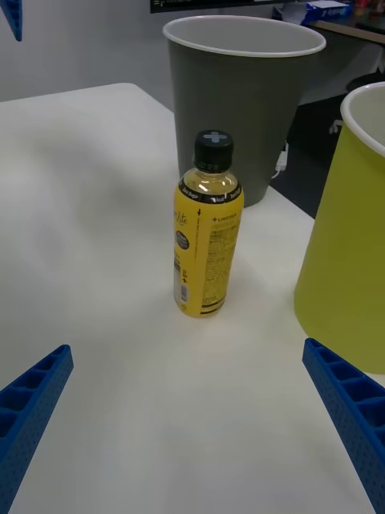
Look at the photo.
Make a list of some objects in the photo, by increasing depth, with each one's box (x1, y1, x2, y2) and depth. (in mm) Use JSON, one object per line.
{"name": "yellow bottle", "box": [174, 131, 244, 317], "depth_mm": 256}
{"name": "yellow-green bucket", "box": [294, 83, 385, 373], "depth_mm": 292}
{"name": "dark gray bucket", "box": [164, 16, 326, 206], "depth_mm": 355}
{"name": "black monitor", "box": [150, 0, 278, 13], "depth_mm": 1304}

